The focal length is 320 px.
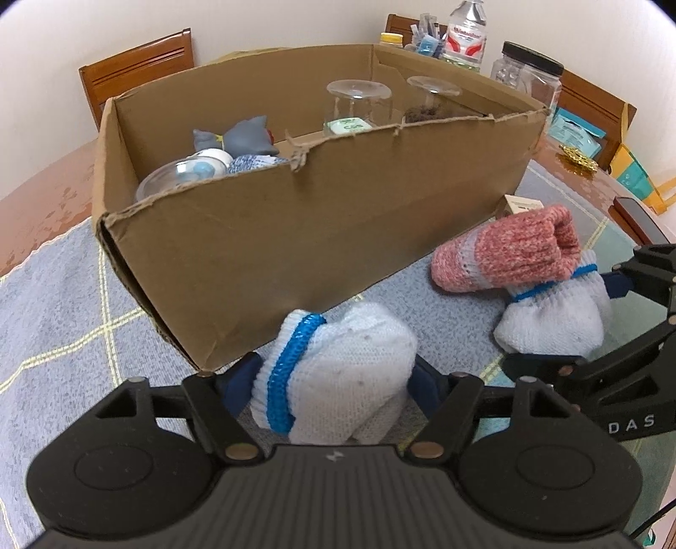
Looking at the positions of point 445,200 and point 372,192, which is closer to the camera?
point 372,192

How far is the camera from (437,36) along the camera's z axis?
1.259 feet

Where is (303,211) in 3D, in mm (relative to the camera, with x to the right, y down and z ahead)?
(-11, -26, 110)

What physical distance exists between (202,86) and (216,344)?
231 mm

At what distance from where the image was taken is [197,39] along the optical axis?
764mm

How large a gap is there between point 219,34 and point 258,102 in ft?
3.098

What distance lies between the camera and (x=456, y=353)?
0.168 meters

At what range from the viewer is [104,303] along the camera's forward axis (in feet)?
0.596

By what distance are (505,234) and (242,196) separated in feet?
0.412

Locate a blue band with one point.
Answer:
(283, 384)

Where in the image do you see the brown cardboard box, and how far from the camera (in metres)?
(296,227), 0.114 metres

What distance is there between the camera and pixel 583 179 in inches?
13.15

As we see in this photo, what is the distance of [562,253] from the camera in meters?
0.149

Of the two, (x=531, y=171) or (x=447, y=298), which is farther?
(x=531, y=171)

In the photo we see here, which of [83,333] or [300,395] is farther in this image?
[83,333]

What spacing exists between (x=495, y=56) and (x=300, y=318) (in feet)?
4.100

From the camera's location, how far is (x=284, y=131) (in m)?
0.310

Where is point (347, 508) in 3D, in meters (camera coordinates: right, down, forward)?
(0.002, 0.039, 0.044)

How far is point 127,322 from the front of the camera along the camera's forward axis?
6.84 inches
